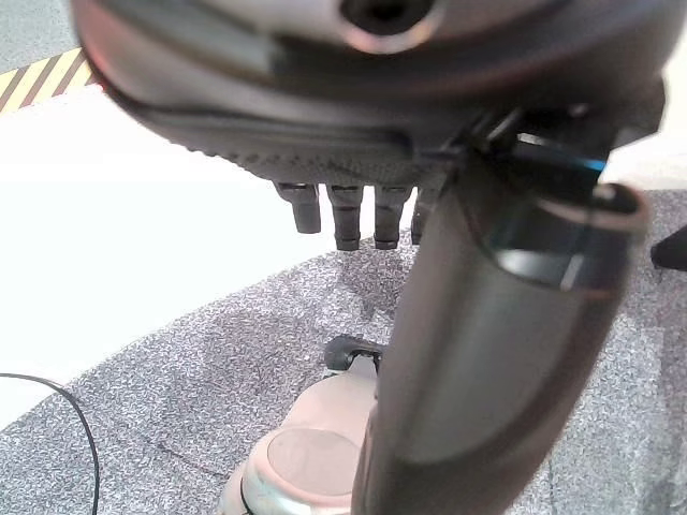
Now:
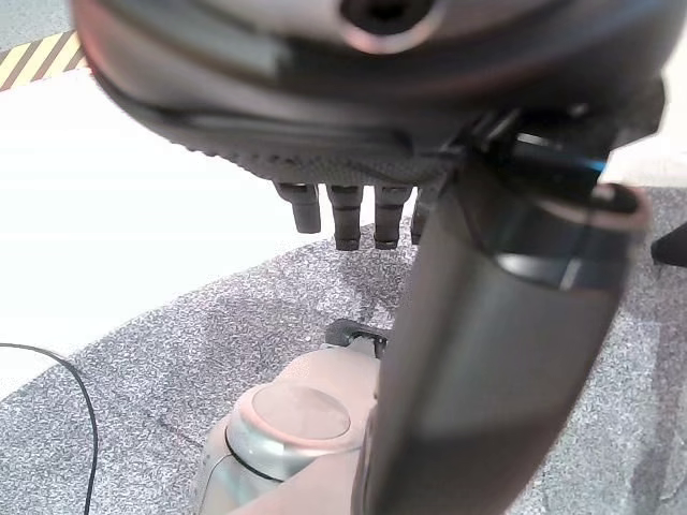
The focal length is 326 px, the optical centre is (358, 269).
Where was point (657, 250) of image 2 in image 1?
[657, 254]
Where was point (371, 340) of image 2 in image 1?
[371, 358]
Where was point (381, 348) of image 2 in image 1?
[381, 362]
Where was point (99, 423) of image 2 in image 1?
[99, 451]
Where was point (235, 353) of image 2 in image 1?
[234, 375]
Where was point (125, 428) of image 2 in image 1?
[125, 456]
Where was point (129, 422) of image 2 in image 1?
[129, 449]
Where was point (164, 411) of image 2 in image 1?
[164, 437]
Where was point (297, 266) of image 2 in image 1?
[293, 284]
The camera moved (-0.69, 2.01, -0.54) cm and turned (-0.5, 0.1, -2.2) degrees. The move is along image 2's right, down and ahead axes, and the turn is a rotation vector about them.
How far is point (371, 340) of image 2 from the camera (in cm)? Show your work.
Same point in image 1: (371, 358)
Lens distortion: small
Corrected for the turn = (371, 358) rotated by (0.5, -0.1, 2.2) degrees = (367, 355)
Shift in y = 355 - 340 = 15 px
Pixels from centre = 355 - 269 = 86 px
Depth = (focal length · move down - pixels from centre · move ahead) / shift = (326 · 2.01 - 86 · (-0.54)) / 15 = (655.26 - (-46.44)) / 15 = 701.7 / 15 = 46.8 cm
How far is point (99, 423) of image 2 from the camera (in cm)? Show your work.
Same point in image 1: (99, 451)
Lens distortion: small
Corrected for the turn = (99, 451) rotated by (0.5, -0.1, 2.2) degrees = (93, 438)
Shift in y = 438 - 423 = 15 px
Pixels from centre = 438 - 269 = 169 px
Depth = (focal length · move down - pixels from centre · move ahead) / shift = (326 · 2.01 - 169 · (-0.54)) / 15 = (655.26 - (-91.26)) / 15 = 746.52 / 15 = 49.8 cm
